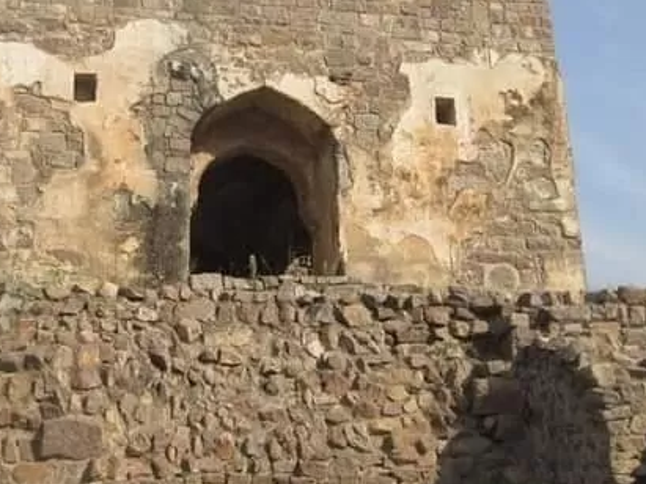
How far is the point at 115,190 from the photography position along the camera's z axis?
9660 millimetres

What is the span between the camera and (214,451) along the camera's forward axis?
632 centimetres

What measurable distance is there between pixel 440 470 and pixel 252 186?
7840mm

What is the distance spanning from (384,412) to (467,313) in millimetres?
940

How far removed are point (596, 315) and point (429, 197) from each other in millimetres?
3754

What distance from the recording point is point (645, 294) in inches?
278

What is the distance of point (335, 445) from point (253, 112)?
522cm

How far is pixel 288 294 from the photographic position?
6799 mm

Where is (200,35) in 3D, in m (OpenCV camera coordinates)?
(-1.26, -2.14, 10.26)

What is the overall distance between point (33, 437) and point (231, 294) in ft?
5.12

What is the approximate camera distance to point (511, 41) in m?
11.2

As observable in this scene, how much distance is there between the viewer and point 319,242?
35.4ft

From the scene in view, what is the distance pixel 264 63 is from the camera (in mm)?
10400

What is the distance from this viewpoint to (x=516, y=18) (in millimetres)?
11268

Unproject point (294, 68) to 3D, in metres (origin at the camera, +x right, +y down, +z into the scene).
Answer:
(-0.29, -1.81, 10.45)

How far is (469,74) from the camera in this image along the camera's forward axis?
35.8ft

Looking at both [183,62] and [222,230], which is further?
[222,230]

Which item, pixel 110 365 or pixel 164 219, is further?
pixel 164 219

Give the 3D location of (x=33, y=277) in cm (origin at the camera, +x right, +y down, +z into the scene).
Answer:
(-269, 33, 920)

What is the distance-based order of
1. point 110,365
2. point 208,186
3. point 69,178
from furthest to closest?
point 208,186, point 69,178, point 110,365

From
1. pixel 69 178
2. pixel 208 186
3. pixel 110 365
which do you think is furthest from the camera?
pixel 208 186

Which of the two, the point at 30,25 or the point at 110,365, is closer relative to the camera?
the point at 110,365

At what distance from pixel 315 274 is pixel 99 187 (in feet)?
8.25
